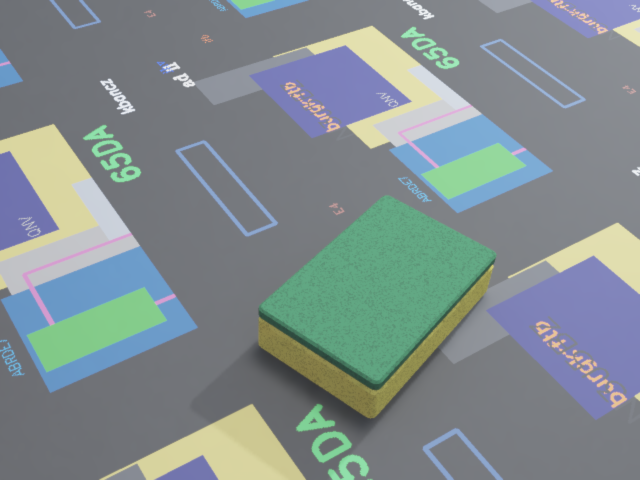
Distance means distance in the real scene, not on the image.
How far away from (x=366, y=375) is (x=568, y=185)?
188mm

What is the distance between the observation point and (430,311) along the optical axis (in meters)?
0.36

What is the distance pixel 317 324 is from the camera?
0.36 meters

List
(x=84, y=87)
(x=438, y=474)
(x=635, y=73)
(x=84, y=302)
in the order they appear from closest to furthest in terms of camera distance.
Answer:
1. (x=438, y=474)
2. (x=84, y=302)
3. (x=84, y=87)
4. (x=635, y=73)

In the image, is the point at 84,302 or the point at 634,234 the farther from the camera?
the point at 634,234

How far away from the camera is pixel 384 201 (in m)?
0.41

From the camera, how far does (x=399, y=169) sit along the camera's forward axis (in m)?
0.47

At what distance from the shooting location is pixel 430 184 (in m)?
0.46

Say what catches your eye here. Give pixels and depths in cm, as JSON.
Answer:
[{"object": "sponge", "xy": [375, 303], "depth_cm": 36.6}]

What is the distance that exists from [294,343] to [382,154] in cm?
15.4

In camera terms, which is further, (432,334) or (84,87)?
(84,87)

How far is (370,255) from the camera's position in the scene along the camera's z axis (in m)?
0.39

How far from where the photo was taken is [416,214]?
407 millimetres

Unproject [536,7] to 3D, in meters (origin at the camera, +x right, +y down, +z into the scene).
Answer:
(0.146, -0.156, 0.599)

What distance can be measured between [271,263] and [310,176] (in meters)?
0.07

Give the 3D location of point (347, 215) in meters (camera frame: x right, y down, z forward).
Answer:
(0.014, -0.012, 0.441)

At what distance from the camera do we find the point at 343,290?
0.37m

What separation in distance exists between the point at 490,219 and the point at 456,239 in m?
0.06
